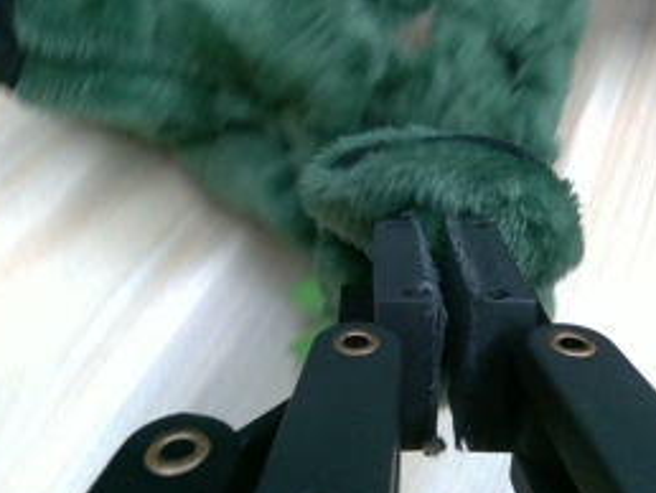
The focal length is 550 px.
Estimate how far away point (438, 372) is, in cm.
8.2
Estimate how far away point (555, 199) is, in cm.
11.7
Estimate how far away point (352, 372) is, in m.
0.065
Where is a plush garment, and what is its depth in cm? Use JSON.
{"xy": [237, 36], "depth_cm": 15.1}
